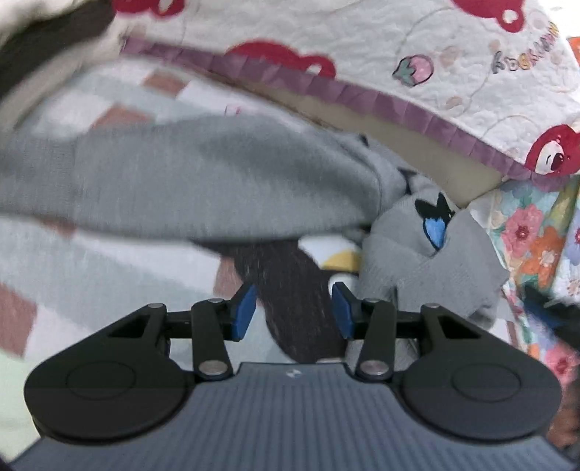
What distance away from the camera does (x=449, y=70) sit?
0.376 meters

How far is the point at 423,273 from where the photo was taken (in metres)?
0.254

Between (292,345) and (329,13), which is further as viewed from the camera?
(329,13)

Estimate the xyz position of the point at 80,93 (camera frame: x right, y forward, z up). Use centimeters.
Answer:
(-27.8, 25.2, 18.5)

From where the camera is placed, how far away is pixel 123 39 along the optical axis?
12.99 inches

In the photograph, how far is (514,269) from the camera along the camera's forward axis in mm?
594

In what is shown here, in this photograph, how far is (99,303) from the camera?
0.160 m

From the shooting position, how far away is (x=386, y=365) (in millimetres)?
61

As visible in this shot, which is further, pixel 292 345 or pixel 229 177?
pixel 229 177

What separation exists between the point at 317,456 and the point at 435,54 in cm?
53.9

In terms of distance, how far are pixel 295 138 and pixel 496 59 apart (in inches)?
17.70

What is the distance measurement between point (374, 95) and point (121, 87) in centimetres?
41.3

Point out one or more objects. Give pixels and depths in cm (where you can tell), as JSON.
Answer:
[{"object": "strawberry-bear quilt", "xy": [399, 41], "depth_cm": 35.4}, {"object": "checked bedsheet", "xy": [68, 254], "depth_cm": 16.0}, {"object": "grey knit sweater", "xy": [200, 173], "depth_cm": 25.6}, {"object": "floral cloth", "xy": [539, 247]}, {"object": "dark fabric strip", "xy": [289, 284], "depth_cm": 25.5}]

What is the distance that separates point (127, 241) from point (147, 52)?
0.390 m

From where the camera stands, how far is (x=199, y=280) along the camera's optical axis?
0.216 m

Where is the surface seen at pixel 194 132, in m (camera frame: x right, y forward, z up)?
(-0.101, 0.268, 0.108)

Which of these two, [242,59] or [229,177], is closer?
[229,177]

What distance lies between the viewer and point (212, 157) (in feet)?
0.894
